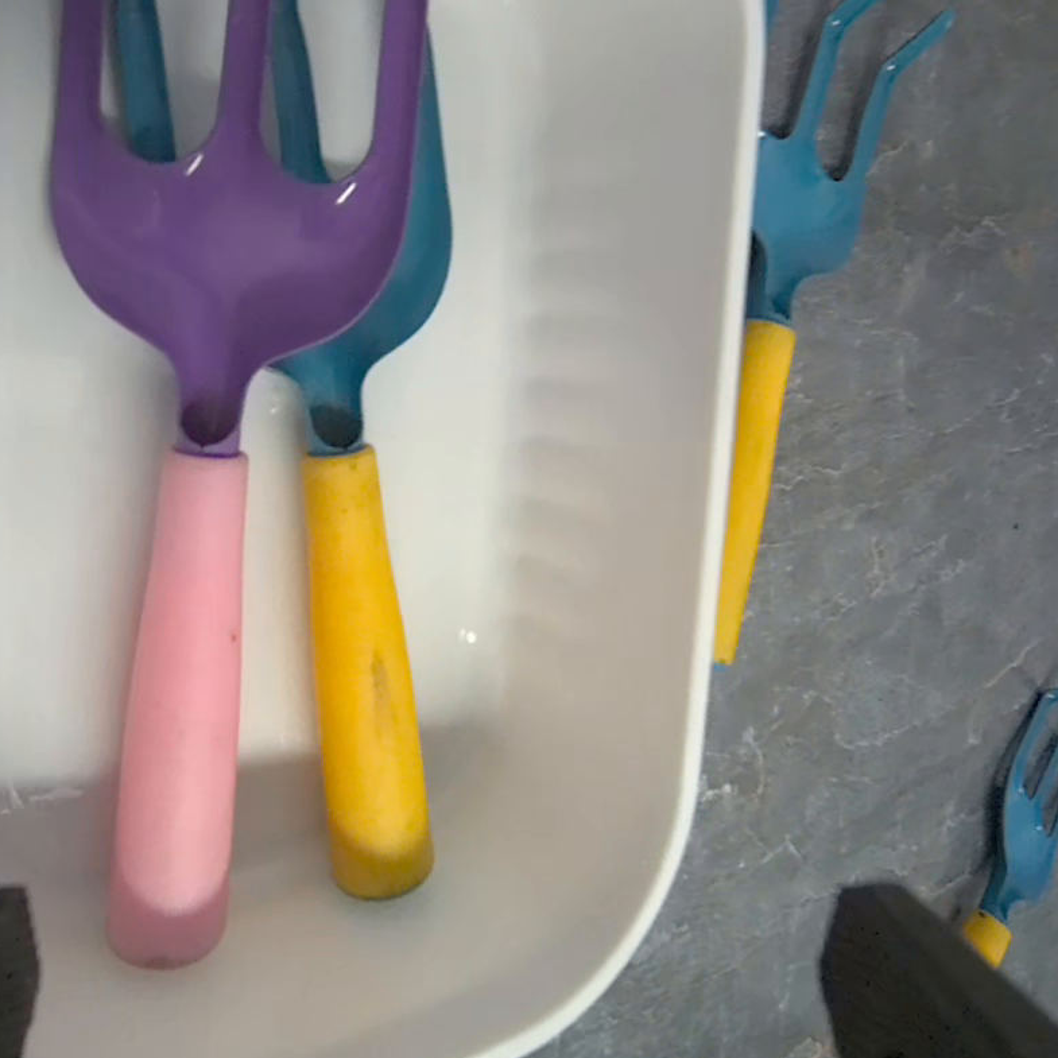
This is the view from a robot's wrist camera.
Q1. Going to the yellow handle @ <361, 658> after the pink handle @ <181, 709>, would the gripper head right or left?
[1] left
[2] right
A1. [2] right

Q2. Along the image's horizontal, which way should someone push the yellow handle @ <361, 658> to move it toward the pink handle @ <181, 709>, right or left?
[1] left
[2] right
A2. [1] left

